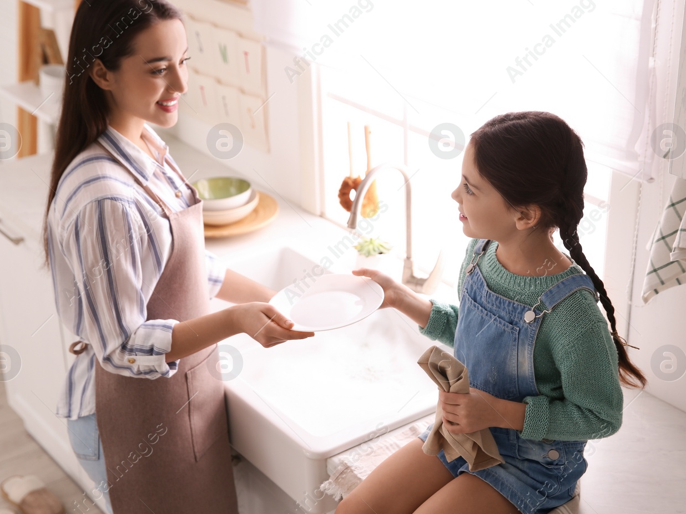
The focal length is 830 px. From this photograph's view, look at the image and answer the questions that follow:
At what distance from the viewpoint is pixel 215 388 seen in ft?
5.28

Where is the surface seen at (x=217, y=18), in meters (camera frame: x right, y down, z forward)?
(-0.36, -0.69, 2.38)

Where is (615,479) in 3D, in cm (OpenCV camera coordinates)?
(44, 36, 135)

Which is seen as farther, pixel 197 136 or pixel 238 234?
pixel 197 136

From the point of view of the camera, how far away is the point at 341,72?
81.4 inches

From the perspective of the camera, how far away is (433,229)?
2.06m

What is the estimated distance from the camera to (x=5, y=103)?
361 cm

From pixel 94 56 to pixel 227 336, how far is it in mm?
511

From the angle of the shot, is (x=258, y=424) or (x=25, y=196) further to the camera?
(x=25, y=196)

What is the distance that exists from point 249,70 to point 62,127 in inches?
38.9

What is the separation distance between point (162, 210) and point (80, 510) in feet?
4.50

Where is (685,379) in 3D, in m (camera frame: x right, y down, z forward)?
(0.61, 0.22, 1.49)

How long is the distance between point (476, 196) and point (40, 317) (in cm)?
158

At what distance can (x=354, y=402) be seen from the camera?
1683 mm

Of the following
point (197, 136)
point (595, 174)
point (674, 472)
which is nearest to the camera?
point (674, 472)

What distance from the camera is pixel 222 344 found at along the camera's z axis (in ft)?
5.95

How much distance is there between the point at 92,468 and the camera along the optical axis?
165cm

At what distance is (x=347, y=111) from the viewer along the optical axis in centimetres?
218

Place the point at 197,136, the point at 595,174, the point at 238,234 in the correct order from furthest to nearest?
the point at 197,136 > the point at 238,234 > the point at 595,174

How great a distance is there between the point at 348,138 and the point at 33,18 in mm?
1637

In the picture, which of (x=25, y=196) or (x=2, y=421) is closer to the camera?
(x=25, y=196)

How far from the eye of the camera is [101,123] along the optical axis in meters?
1.43
